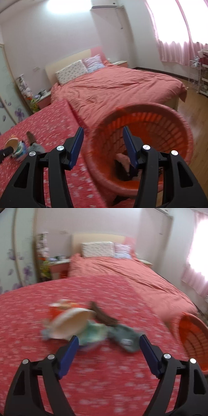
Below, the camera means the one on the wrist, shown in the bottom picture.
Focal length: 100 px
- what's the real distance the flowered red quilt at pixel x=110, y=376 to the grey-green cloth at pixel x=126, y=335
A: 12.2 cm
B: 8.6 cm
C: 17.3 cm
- B: 8.6 cm
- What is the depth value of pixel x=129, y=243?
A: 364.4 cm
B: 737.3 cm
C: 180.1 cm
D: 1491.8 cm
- C: 180.1 cm
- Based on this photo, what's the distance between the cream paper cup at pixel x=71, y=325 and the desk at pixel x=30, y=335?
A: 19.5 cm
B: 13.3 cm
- B: 13.3 cm
